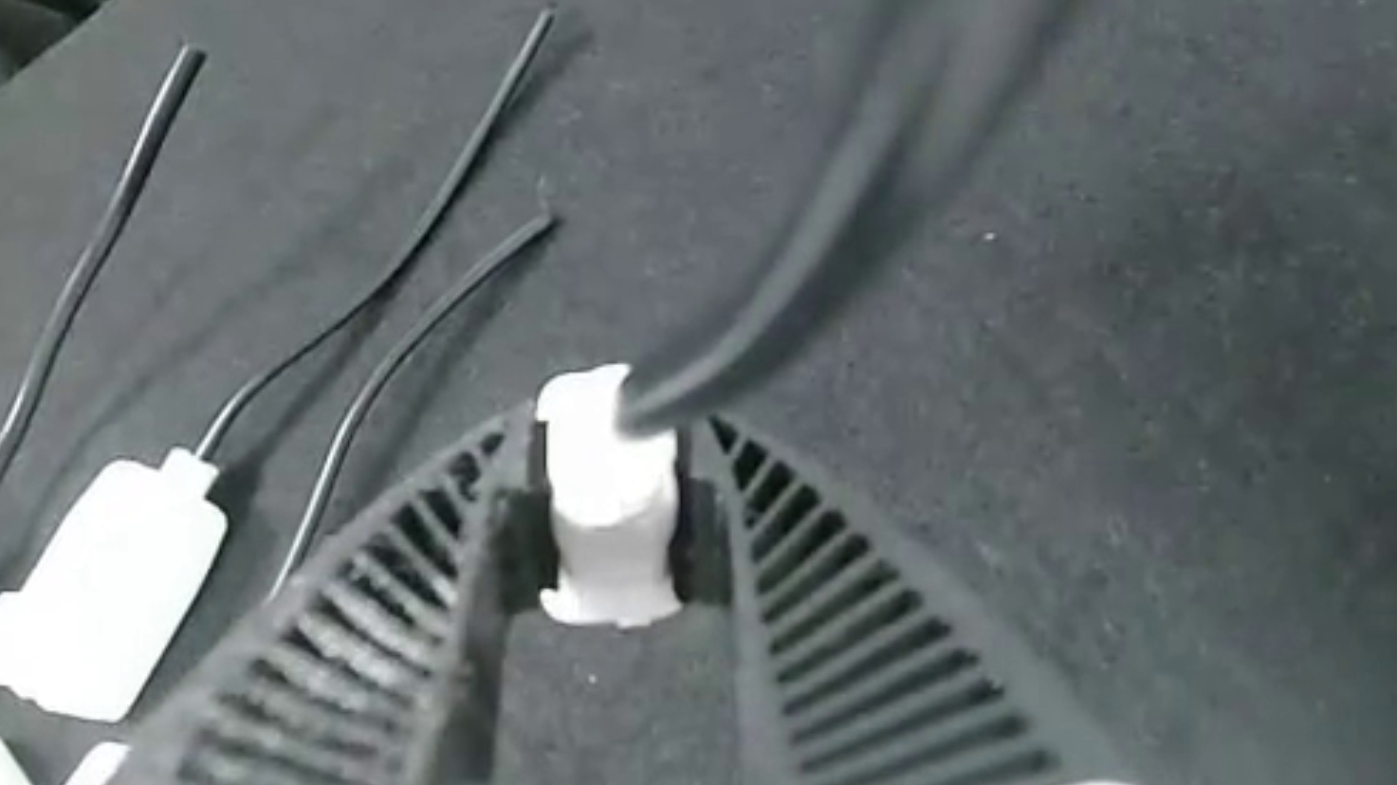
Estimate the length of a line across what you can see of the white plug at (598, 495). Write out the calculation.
Real size ≈ 1.2 cm
Edges: (553, 497), (678, 493)
Apparent size = √((678 - 553)² + (497 - 493)²) = 125 px
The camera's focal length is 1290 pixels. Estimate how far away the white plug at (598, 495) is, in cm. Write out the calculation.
Distance from the camera = focal length × real size / apparent size = 1290 × 1.2 / 125 = 12.4 cm
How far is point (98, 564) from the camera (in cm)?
26.7
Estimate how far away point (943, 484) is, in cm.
22.1
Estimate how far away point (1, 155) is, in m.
0.39
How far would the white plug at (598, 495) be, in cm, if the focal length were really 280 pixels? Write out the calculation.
Distance from the camera = focal length × real size / apparent size = 280 × 1.2 / 125 = 2.7 cm
